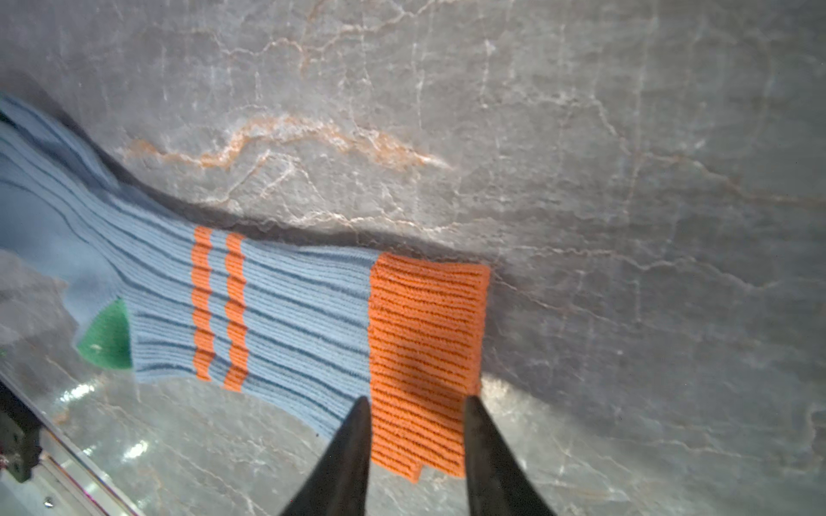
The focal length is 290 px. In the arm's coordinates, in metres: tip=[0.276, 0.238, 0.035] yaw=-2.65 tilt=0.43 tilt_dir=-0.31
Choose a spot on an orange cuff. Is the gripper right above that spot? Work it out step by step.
Orange cuff: at (424, 321)
Where the gripper would land: (425, 395)
Offset right in the image ≈ -0.002 m
Offset up in the image ≈ 0.025 m
Image right, in the arm's axes = (cos(yaw), sin(yaw)) = (cos(-2.65), sin(-2.65)) = (-0.882, -0.472)
Image up, in the arm's axes = (-sin(yaw), cos(yaw)) = (0.472, -0.882)
Move = offset right × image right + offset up × image up = -0.002 × (-0.882, -0.472) + 0.025 × (0.472, -0.882) = (0.014, -0.021) m
Goal = tip + move = (0.276, 0.238) + (0.014, -0.021) = (0.290, 0.217) m
Length of the move = √(0.014² + (-0.021)²) = 0.025 m
Lined up (within 0.02 m)? 0.025 ≥ 0.02, so no
